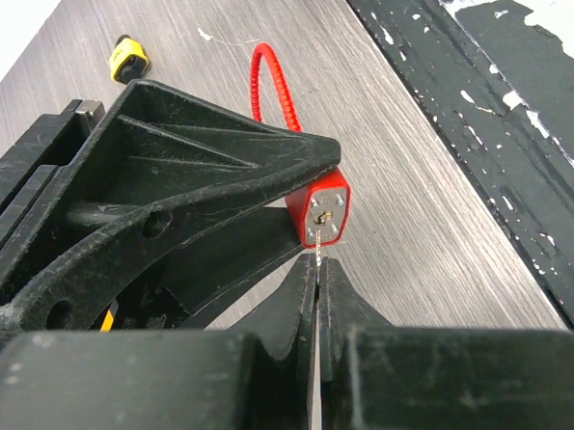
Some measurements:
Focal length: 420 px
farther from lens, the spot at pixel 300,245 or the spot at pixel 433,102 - The spot at pixel 433,102.
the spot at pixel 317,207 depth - 15.9 centimeters.
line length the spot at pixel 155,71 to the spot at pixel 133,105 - 43.1 centimeters.
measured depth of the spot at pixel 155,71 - 54.1 centimeters.
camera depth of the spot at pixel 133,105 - 15.0 centimeters.
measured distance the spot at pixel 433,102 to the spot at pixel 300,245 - 22.2 centimeters.
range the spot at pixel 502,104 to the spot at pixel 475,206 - 8.1 centimeters.
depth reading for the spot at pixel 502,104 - 30.4 centimeters.
